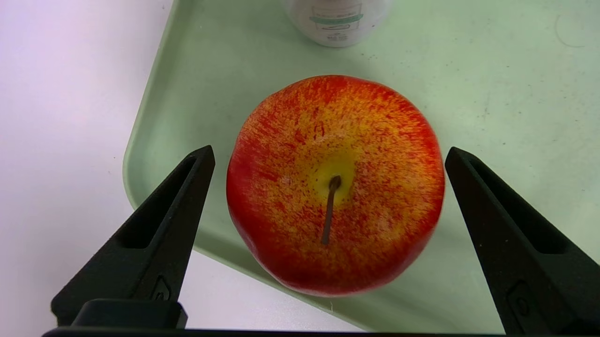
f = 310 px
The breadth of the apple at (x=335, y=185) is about 2.7 inches.
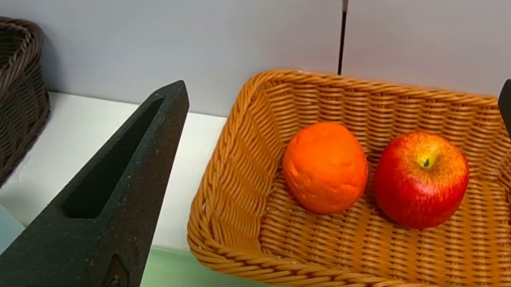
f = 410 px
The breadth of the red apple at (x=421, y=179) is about 2.8 inches.
